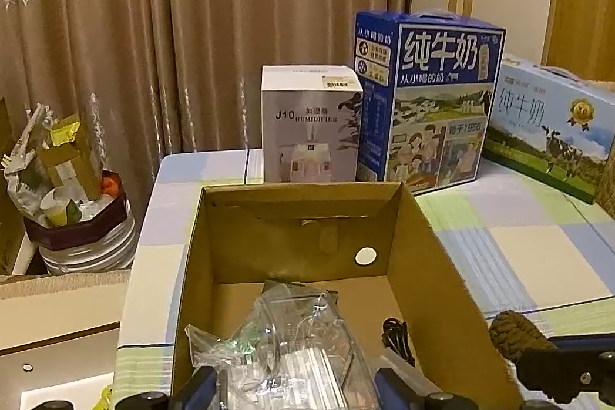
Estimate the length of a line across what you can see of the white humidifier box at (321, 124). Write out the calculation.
Real size ≈ 13.4 cm
Opposite edges: (261, 124), (360, 124)
Size in the image = 360 - 261 = 99 px
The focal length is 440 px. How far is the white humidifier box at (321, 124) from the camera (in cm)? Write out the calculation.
Depth = focal length × real size / size in the image = 440 × 13.4 / 99 = 59.6 cm
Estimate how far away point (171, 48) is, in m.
1.360
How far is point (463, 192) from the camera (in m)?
0.698
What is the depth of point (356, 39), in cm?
55.6
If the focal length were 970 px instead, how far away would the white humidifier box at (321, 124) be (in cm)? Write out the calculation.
Depth = focal length × real size / size in the image = 970 × 13.4 / 99 = 131.3 cm
